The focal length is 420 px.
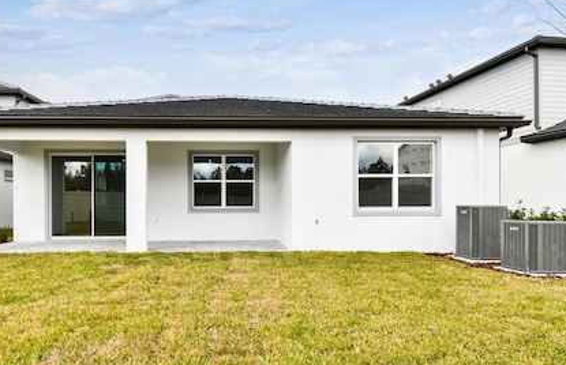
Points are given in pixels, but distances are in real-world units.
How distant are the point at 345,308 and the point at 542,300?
8.93 feet

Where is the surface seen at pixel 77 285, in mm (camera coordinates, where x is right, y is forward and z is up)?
(-3072, 5795, -1533)

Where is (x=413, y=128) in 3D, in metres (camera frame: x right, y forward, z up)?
(2.88, 9.94, 1.20)

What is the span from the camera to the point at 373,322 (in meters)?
4.55

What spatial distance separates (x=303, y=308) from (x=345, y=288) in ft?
4.16

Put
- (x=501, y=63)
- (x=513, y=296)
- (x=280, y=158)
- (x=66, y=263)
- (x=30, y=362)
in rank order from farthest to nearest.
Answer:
(x=501, y=63), (x=280, y=158), (x=66, y=263), (x=513, y=296), (x=30, y=362)

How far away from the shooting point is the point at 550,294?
6179 millimetres

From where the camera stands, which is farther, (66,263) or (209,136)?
(209,136)

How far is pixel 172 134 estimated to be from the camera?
9.07 metres

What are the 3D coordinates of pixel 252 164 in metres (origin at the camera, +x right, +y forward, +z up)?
(-0.87, 11.59, 0.51)

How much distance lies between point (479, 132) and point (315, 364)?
827 cm

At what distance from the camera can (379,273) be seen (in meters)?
7.27

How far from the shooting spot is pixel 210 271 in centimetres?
706

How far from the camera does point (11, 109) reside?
8862 millimetres

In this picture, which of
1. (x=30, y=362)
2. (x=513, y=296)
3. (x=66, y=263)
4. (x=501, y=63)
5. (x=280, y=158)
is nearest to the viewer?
(x=30, y=362)

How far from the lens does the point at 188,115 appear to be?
9.06m

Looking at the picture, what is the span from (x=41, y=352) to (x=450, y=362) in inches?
136

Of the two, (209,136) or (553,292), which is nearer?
(553,292)

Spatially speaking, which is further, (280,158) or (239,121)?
(280,158)

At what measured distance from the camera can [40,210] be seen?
34.1 feet

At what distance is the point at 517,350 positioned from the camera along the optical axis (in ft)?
12.9

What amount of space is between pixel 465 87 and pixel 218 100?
36.5 feet

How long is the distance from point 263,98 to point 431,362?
9.55 metres
